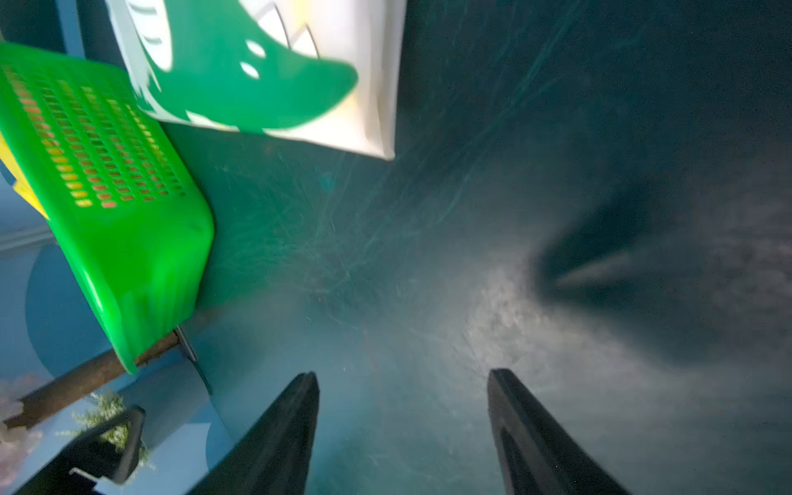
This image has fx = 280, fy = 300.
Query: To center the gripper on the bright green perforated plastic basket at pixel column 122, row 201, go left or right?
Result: Left, that's it.
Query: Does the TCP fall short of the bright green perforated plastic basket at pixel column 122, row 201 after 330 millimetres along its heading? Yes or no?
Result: no
